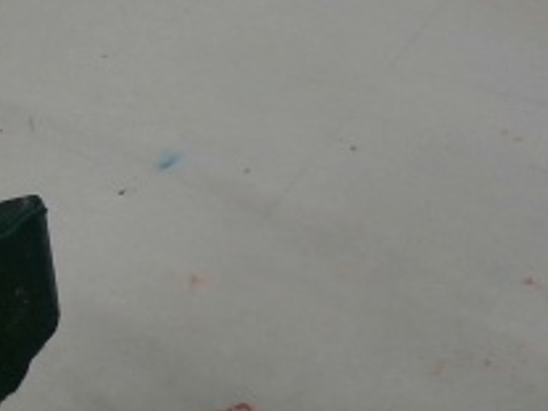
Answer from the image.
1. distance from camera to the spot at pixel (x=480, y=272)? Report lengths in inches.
About 7.1 inches.
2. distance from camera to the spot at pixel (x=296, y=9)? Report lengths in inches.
About 12.9 inches.
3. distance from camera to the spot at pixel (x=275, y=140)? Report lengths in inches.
About 9.1 inches.
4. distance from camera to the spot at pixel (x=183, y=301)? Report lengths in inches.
About 6.7 inches.
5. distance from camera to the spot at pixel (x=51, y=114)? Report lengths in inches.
About 9.4 inches.
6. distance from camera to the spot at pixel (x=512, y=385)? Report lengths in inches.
About 6.0 inches.
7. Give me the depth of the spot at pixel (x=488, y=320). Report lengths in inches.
About 6.6 inches.
